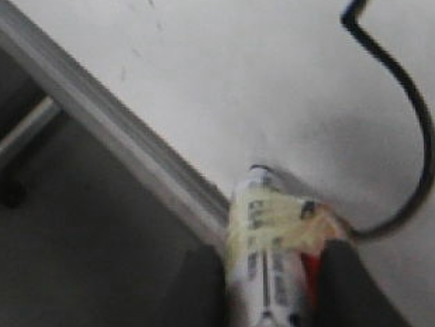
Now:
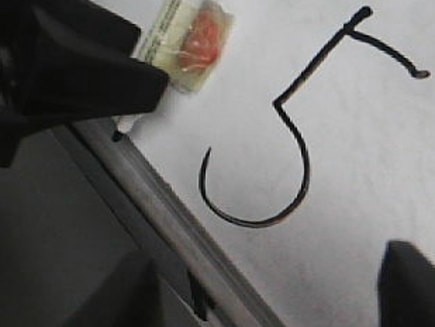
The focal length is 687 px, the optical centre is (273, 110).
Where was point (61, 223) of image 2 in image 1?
hidden
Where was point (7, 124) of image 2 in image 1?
moved
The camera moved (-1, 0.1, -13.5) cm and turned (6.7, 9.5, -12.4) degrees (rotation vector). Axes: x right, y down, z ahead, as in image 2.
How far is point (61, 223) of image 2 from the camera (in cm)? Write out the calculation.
In image 1: hidden, so can't triangulate
Estimated depth ≈ 121.8 cm
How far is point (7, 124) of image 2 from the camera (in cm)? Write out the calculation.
In image 1: it moved, so can't triangulate
Estimated depth ≈ 22.9 cm
